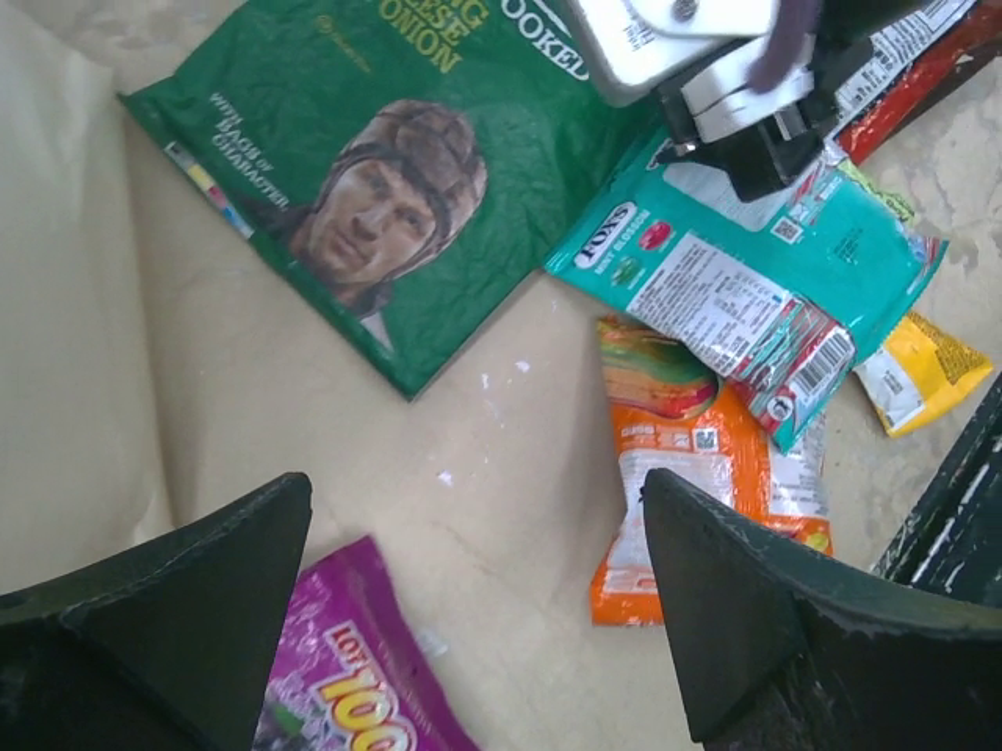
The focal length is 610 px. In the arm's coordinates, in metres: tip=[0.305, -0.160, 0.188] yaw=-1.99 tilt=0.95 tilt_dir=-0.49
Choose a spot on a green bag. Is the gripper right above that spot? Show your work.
Green bag: pixel (401, 149)
Going straight down, the gripper lands at: (454, 467)
Offset right in the picture ≈ -0.030 m
Offset up in the picture ≈ 0.163 m
Picture right, in the arm's axes = (cos(yaw), sin(yaw)) = (cos(-1.99), sin(-1.99)) = (-0.407, -0.913)
Picture up, in the arm's axes = (-sin(yaw), cos(yaw)) = (0.913, -0.407)
Move = offset right · picture right + offset up · picture up = -0.030 · (-0.407, -0.913) + 0.163 · (0.913, -0.407) = (0.161, -0.039) m
Target = tip + move = (0.305, -0.160) + (0.161, -0.039) = (0.466, -0.199) m
Length of the move = √(0.161² + (-0.039)²) = 0.166 m
Lined up (within 0.02 m)? 0.166 ≥ 0.02, so no
